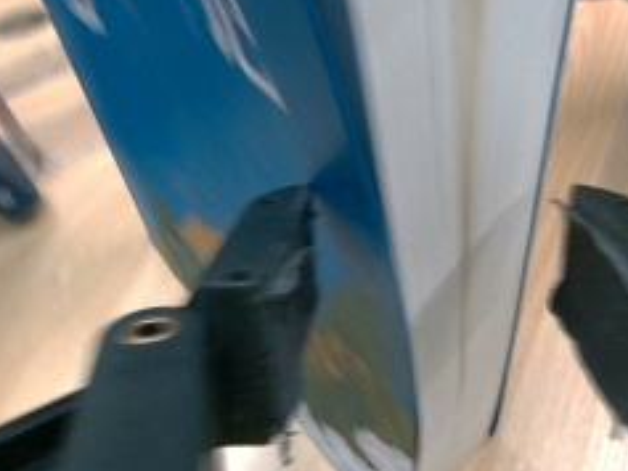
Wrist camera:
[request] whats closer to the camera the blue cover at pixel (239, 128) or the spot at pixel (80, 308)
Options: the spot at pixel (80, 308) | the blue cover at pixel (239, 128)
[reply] the blue cover at pixel (239, 128)
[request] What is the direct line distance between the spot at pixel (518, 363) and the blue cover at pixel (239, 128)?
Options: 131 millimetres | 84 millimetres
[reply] 131 millimetres
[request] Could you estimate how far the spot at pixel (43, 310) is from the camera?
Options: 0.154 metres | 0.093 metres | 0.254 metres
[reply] 0.254 metres
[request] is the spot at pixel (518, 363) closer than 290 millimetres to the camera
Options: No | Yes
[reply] Yes
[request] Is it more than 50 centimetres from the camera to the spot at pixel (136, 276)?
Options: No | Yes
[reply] No
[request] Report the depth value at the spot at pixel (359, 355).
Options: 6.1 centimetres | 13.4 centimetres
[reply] 13.4 centimetres
